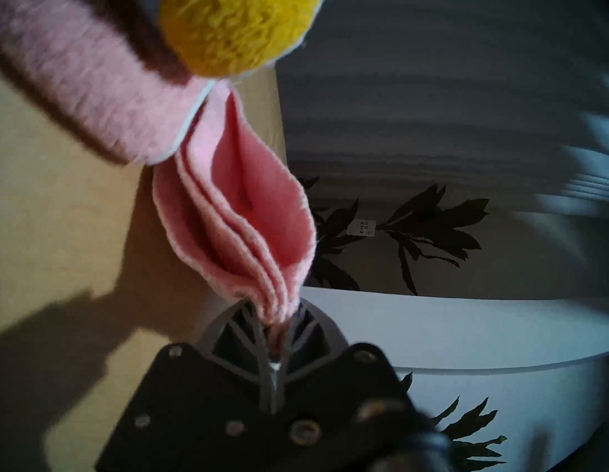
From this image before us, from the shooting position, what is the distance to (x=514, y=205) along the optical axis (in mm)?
1442

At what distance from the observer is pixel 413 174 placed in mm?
1275

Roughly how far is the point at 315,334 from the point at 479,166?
140.3 cm

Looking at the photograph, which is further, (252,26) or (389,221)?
(389,221)

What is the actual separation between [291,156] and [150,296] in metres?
1.15

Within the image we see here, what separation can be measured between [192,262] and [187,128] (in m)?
0.06

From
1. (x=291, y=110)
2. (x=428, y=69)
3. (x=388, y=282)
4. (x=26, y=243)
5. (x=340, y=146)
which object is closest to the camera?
(x=26, y=243)

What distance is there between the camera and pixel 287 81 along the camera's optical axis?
2.896 ft

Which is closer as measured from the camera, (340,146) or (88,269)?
(88,269)

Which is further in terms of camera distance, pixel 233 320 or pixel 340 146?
pixel 340 146

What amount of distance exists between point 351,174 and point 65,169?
4.247ft

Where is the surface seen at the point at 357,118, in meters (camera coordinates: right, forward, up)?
(0.207, 1.009, 0.444)

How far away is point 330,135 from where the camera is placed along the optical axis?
3.582 feet

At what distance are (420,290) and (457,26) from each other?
1064mm

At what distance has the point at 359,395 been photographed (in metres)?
0.06

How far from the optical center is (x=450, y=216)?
1.16 meters

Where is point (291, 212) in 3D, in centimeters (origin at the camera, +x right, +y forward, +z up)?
(-0.6, 13.0, 1.1)

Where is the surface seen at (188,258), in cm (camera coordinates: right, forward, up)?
(-5.2, 11.8, -1.1)

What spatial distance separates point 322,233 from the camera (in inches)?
48.48

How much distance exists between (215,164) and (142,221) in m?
0.04

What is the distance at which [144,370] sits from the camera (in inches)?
4.94

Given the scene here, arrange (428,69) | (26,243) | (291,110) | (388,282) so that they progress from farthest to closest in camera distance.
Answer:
(388,282) > (291,110) > (428,69) > (26,243)

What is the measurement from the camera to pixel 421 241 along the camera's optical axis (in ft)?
4.06
